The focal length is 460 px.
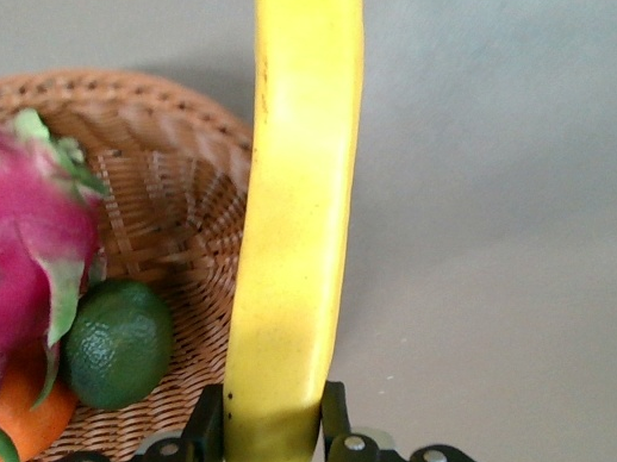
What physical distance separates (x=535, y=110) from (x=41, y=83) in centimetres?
29.9

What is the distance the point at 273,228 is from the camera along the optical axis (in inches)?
5.81

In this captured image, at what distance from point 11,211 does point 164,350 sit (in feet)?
0.38

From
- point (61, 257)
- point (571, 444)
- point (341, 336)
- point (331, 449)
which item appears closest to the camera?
point (331, 449)

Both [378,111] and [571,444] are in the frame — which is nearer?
[378,111]

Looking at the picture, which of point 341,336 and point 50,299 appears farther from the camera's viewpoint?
point 341,336

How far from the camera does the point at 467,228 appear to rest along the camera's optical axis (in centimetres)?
32.8

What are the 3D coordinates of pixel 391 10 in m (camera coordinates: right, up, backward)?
(0.052, 0.140, -0.293)

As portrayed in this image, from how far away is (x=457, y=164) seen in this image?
31.7 cm

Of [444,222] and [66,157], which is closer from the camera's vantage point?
[66,157]

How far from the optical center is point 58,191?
229 millimetres

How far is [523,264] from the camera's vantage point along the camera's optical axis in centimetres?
33.5

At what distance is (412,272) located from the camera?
333 mm

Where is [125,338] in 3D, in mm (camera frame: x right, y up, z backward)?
(-105, -62, -261)

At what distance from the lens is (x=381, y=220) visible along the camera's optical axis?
32.3 cm

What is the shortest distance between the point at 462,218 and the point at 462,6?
138mm

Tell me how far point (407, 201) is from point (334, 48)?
0.639ft

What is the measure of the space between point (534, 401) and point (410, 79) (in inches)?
10.48

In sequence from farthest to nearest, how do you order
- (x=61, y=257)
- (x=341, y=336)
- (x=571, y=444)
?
(x=571, y=444) → (x=341, y=336) → (x=61, y=257)

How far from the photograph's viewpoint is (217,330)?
0.31 m

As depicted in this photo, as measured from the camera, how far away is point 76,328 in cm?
26.1

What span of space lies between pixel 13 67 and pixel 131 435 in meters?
0.25

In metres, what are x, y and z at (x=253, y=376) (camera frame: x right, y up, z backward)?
(-0.017, -0.045, -0.141)
